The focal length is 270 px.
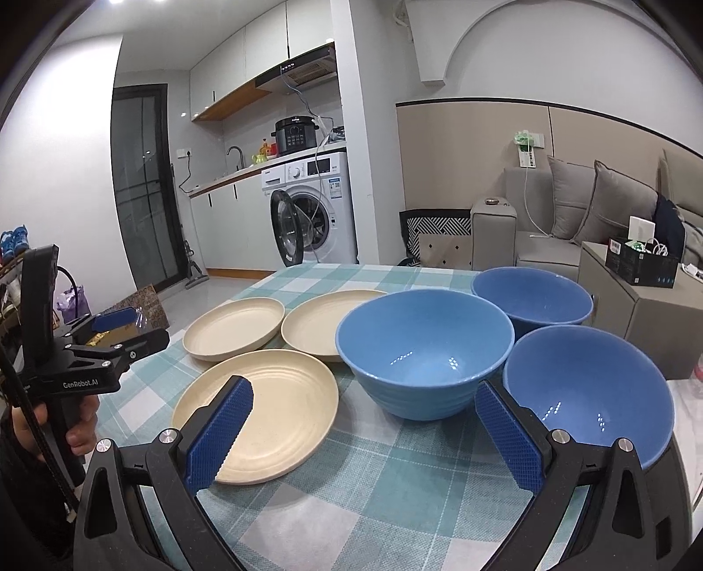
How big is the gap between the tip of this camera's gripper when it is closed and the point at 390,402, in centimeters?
8.9

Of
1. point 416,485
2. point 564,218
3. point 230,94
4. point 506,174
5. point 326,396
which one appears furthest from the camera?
point 230,94

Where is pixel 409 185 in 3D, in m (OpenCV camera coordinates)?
(0.316, -0.832, 1.737)

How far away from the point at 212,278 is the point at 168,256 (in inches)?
20.70

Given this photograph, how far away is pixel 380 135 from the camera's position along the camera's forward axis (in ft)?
4.379

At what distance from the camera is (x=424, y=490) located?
7.03 inches

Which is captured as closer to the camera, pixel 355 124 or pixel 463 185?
pixel 355 124

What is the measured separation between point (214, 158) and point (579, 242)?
318.5 cm

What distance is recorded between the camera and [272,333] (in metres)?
0.398

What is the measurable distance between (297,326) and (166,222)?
8.080 feet

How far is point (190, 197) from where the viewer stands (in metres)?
2.091

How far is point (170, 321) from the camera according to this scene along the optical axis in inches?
63.03

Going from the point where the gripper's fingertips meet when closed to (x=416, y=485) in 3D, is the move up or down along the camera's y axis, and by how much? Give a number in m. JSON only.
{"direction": "down", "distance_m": 0.114}

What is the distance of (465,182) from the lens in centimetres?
155.5

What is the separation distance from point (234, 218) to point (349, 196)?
3.671 ft

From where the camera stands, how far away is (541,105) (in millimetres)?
1056

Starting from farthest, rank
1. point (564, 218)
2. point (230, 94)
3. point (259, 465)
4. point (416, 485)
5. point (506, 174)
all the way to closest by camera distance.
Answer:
1. point (230, 94)
2. point (506, 174)
3. point (564, 218)
4. point (259, 465)
5. point (416, 485)

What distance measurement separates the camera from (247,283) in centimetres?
207.0

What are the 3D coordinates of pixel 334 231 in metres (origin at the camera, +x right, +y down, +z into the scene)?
(-0.172, -0.412, 1.490)

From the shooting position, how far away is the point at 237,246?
2072 mm

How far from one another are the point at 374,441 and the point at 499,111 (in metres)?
1.870

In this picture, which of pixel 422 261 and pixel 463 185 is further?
pixel 422 261

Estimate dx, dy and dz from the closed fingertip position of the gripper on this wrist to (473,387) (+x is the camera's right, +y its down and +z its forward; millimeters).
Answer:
(80, 25, 52)

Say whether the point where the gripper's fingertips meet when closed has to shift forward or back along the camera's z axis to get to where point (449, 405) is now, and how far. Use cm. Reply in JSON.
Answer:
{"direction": "forward", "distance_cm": 6.3}

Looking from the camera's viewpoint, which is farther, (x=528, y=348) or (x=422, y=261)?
(x=422, y=261)

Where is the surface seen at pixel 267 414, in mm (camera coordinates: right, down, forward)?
(-106, 121, 266)

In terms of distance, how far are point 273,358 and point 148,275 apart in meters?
2.458
